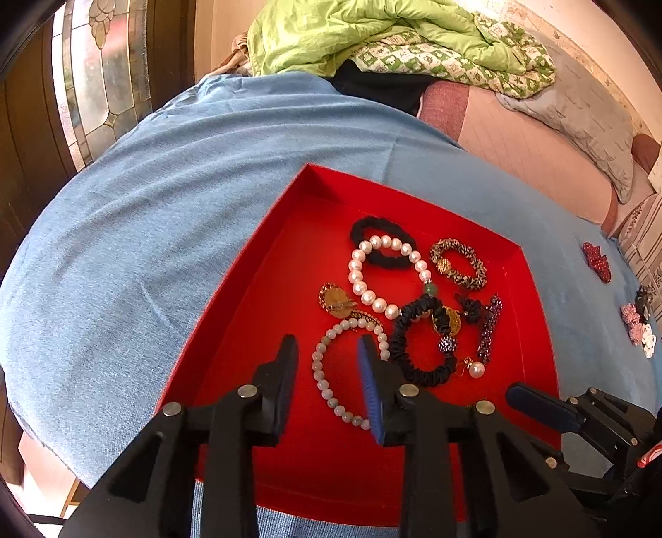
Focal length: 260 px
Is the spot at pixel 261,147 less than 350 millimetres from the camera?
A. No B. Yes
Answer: B
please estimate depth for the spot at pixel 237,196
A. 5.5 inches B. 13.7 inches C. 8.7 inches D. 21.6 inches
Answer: C
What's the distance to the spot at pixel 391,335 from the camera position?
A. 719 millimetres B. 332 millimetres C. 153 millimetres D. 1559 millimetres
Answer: C
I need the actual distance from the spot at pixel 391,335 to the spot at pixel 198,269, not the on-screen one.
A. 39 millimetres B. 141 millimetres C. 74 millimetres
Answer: B
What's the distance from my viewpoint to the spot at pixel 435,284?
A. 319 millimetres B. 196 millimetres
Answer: B
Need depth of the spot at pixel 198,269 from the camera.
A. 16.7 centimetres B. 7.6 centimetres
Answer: A
